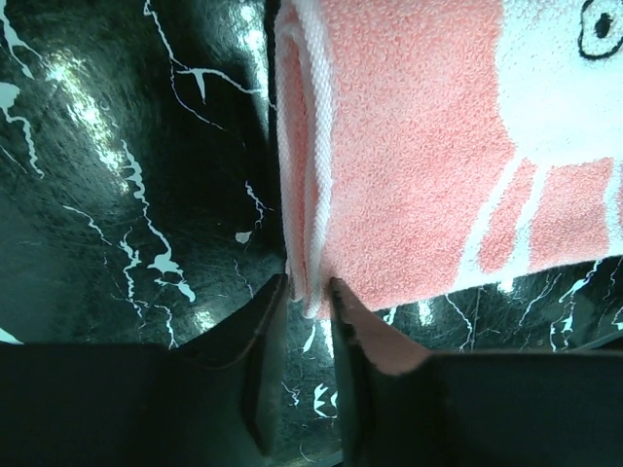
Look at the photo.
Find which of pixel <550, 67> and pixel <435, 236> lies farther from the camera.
Seen from the camera, of pixel <550, 67> and pixel <435, 236> the further one is pixel <435, 236>.
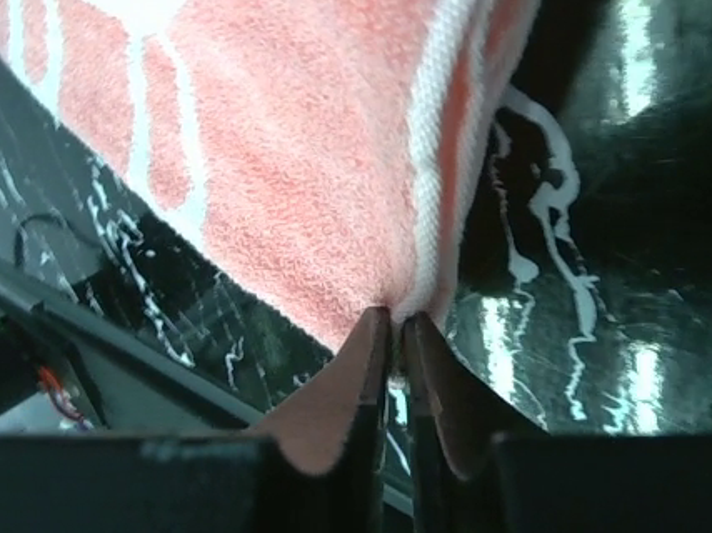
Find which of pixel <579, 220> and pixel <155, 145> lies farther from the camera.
Seen from the camera, of pixel <579, 220> and pixel <155, 145> the further one is pixel <155, 145>.
